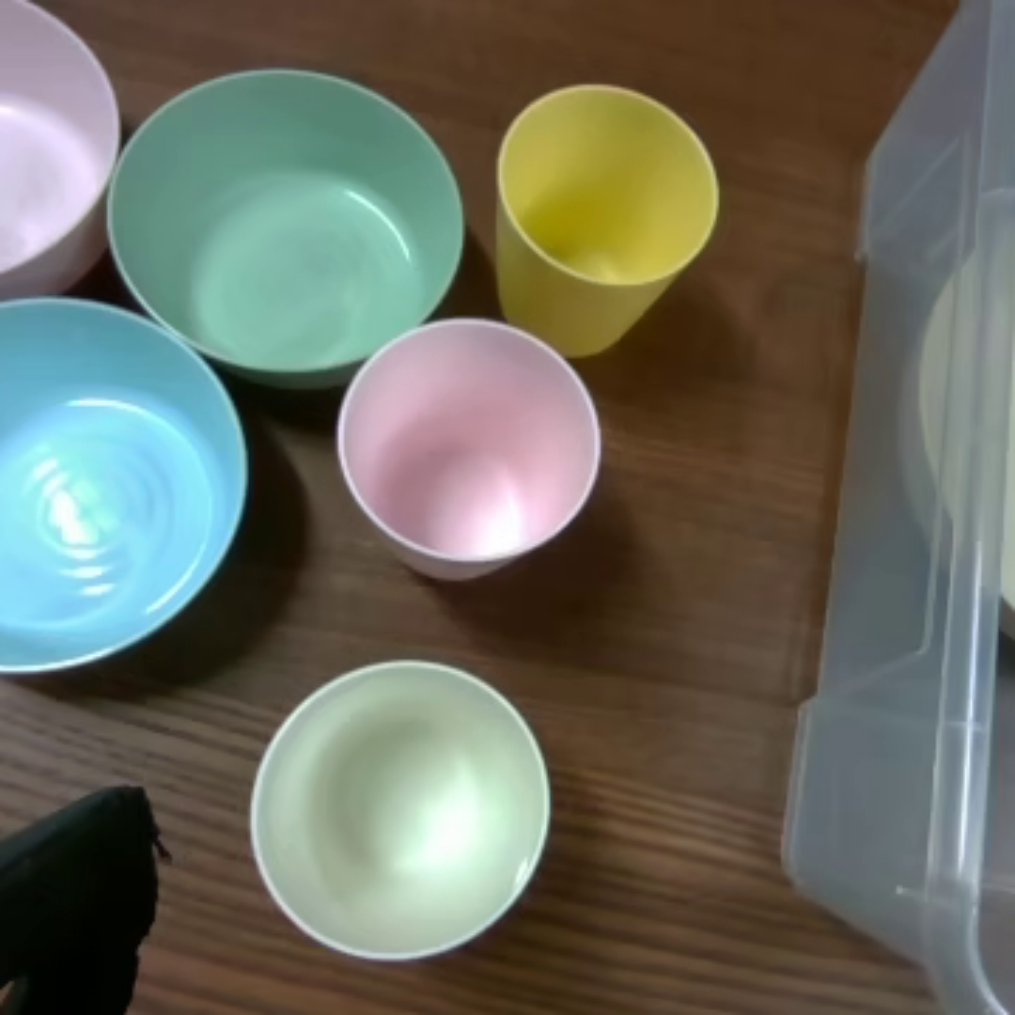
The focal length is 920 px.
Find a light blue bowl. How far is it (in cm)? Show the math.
Pixel: (29, 489)
Opposite edges: (31, 300), (31, 669)
Span in pixels = 669 - 300 = 369 px
Actual span ≈ 11.7 cm
Distance = focal length * actual span / span in pixels = 920 * 11.7 / 369 = 29.2 cm
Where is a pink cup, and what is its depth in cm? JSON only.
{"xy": [469, 418], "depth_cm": 33.2}
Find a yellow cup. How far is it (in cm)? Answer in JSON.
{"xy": [607, 179], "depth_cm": 35.3}
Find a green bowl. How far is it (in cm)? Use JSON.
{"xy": [288, 226], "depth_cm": 36.4}
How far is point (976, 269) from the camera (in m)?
0.28
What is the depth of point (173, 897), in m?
0.29
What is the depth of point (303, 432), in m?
0.34
